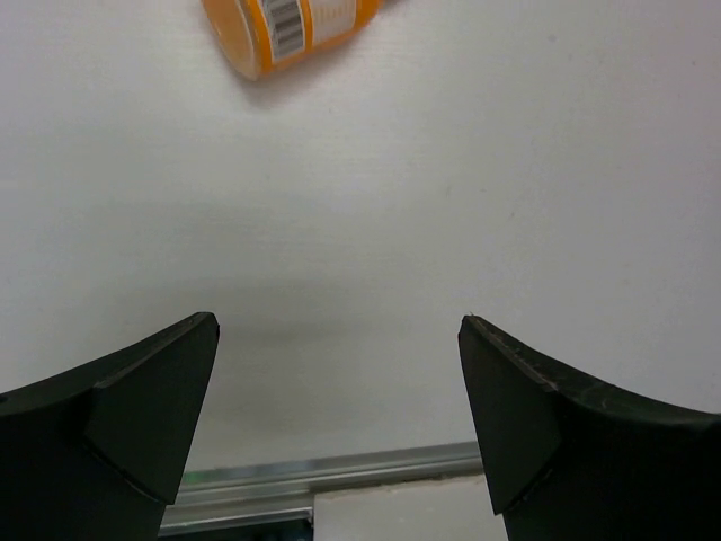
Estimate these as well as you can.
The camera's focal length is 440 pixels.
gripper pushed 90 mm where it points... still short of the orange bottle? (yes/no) Yes
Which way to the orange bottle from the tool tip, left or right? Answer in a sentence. With respect to the fingers, the orange bottle is located on the left.
